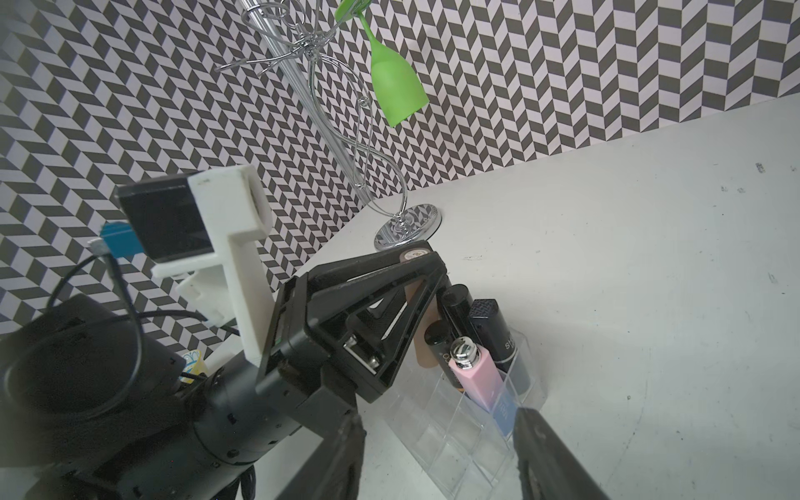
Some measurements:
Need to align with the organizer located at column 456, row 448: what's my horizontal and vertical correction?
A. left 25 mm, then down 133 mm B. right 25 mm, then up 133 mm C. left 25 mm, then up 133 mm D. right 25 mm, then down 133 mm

D.

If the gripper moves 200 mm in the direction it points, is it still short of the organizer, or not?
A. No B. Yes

A.

